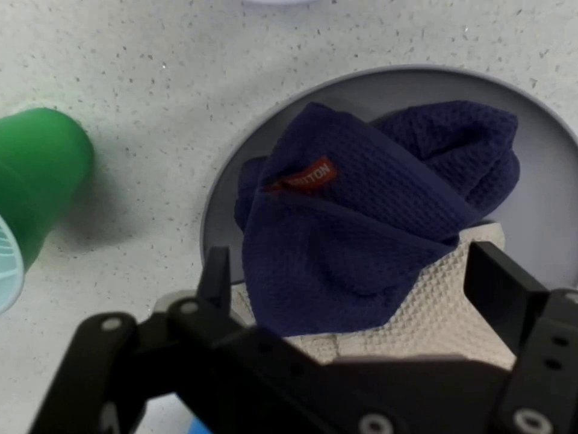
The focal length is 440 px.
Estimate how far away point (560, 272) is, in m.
0.30
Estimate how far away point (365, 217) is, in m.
0.24
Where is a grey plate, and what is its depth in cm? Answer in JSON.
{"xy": [549, 214], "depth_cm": 28.8}
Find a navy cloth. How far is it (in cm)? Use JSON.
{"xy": [343, 239], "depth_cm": 25.1}
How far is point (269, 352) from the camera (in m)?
0.09
